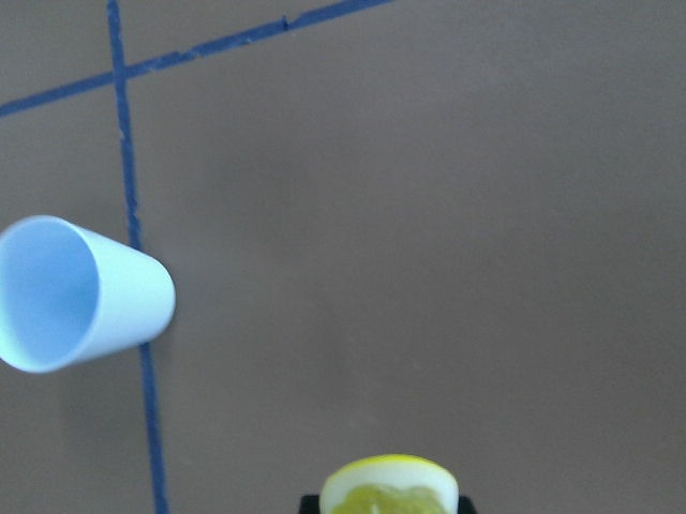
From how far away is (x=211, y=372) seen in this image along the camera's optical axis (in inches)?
12.34

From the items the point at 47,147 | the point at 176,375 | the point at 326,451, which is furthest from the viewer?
the point at 47,147

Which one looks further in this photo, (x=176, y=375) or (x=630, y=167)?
(x=176, y=375)

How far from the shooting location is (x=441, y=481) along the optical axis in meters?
0.13

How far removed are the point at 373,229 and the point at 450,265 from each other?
0.05 meters

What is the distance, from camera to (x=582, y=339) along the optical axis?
0.877ft

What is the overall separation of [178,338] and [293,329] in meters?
0.08

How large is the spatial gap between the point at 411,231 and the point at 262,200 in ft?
0.32

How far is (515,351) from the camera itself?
274 millimetres

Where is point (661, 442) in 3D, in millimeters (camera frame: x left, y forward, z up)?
(-163, 253, -96)

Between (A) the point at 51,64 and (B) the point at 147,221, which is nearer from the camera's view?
(B) the point at 147,221

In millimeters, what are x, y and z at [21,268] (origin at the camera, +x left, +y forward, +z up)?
(183, 281, -7)

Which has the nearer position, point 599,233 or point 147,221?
point 599,233

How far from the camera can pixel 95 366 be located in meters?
0.33

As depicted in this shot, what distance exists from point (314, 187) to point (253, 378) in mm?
125

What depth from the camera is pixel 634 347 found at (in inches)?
10.28

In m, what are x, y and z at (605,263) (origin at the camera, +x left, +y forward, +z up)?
(-0.142, 0.269, -0.005)

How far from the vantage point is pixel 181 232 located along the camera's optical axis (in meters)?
0.33

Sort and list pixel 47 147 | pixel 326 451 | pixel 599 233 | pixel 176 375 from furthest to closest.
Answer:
pixel 47 147
pixel 176 375
pixel 326 451
pixel 599 233

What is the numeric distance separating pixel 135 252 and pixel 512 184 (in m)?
0.23

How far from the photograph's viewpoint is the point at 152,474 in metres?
0.31

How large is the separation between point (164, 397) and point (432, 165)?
22.4 centimetres

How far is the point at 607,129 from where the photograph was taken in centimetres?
27.6
